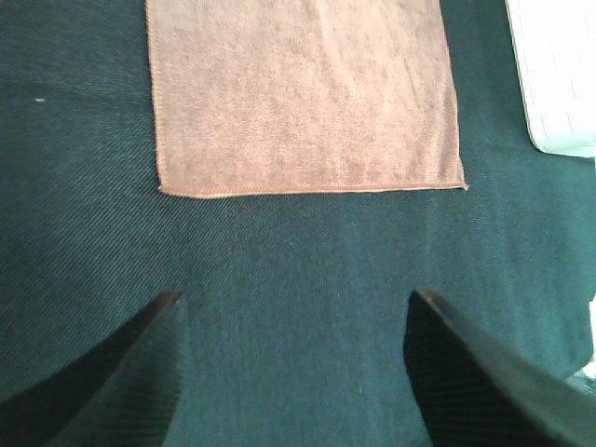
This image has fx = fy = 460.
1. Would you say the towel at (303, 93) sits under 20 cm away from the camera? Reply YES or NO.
NO.
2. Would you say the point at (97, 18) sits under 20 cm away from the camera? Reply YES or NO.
NO.
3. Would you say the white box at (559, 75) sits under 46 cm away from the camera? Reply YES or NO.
NO.
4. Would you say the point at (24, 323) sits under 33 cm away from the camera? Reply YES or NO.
YES.
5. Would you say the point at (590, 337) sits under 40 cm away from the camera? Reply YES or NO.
NO.
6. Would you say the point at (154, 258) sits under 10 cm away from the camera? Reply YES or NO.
NO.
